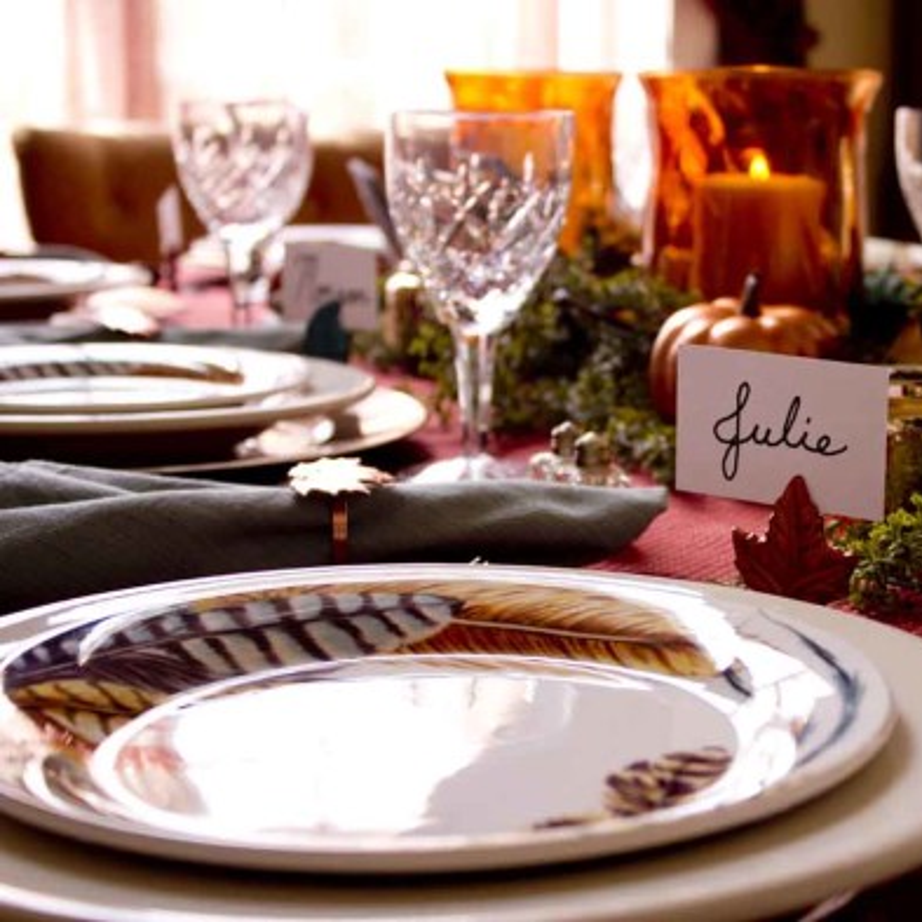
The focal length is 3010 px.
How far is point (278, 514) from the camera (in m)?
1.223
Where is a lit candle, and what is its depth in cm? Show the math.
Position in the image: (758, 235)
Edge pixels: (693, 188), (826, 285)
Span in pixels = sqrt((826 - 693)**2 + (285 - 188)**2) = 165 px
Real span ~ 9.2 cm
Distance from the camera = focal length * real span / span in pixels = 3010 * 9.2 / 165 = 167.8 cm
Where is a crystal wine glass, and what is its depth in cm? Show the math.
Position in the image: (479, 238)
Edge pixels: (470, 477), (484, 116)
Span in pixels = sqrt((484 - 470)**2 + (477 - 116)**2) = 361 px
Real span ~ 17.7 cm
Distance from the camera = focal length * real span / span in pixels = 3010 * 17.7 / 361 = 147.6 cm
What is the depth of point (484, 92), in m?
1.875
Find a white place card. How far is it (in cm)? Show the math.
Position in the image: (782, 428)
Edge pixels: (679, 404), (883, 451)
Span in pixels = sqrt((883 - 679)**2 + (451 - 404)**2) = 209 px
Real span ~ 9.1 cm
Distance from the camera = focal length * real span / span in pixels = 3010 * 9.1 / 209 = 131.1 cm
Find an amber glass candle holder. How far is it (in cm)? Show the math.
Position in the image: (758, 181)
Edge pixels: (744, 69), (775, 301)
Span in pixels = sqrt((775 - 744)**2 + (301 - 69)**2) = 234 px
Real span ~ 13.1 cm
Distance from the camera = focal length * real span / span in pixels = 3010 * 13.1 / 234 = 168.5 cm
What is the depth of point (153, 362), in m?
1.522
